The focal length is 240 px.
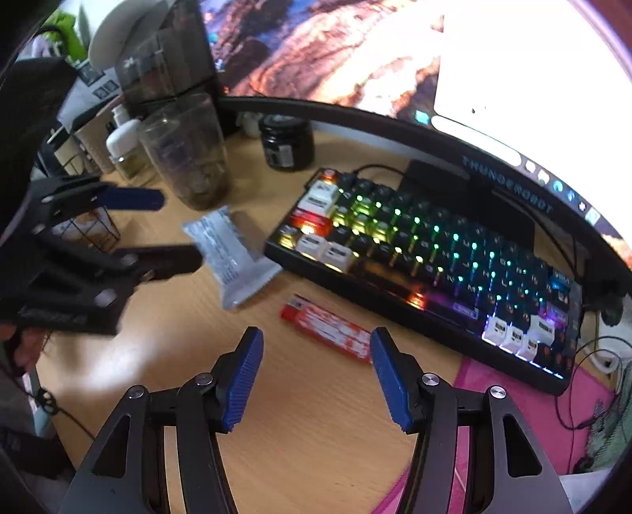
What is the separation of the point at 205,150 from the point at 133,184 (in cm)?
22.5

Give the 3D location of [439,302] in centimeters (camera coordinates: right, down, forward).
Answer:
(9.0, 2.6, 15.8)

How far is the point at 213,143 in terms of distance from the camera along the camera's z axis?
0.209m

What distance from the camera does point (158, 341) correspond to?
180 mm

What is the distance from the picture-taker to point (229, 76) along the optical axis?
17.0 centimetres

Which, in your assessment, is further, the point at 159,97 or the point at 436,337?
the point at 159,97

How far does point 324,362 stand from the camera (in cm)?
16.6

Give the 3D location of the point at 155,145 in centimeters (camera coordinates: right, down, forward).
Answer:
(-15.2, -11.5, 17.5)

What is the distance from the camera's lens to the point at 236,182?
0.937 ft

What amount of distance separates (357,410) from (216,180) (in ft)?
0.833

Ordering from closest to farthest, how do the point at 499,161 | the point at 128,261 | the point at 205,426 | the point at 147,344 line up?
the point at 205,426
the point at 128,261
the point at 499,161
the point at 147,344

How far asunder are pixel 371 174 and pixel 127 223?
0.340 m

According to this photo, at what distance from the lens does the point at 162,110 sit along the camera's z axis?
0.192 metres

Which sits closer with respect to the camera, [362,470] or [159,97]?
[362,470]

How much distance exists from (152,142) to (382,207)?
22.4cm

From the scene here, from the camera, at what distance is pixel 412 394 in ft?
0.231

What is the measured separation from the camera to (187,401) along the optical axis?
0.199ft

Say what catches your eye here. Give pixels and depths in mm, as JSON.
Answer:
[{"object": "red packet", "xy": [332, 330], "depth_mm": 170}, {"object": "keyboard", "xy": [435, 253], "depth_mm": 173}]
